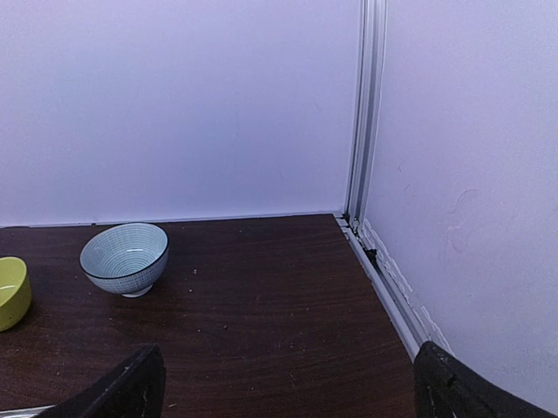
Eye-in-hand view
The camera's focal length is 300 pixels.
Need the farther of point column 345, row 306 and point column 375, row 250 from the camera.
point column 375, row 250
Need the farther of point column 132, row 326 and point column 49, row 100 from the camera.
point column 49, row 100
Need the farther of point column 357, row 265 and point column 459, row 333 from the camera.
point column 357, row 265
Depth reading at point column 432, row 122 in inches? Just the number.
12
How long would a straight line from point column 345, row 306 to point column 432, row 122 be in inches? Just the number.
9
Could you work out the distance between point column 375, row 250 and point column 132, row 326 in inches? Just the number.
15
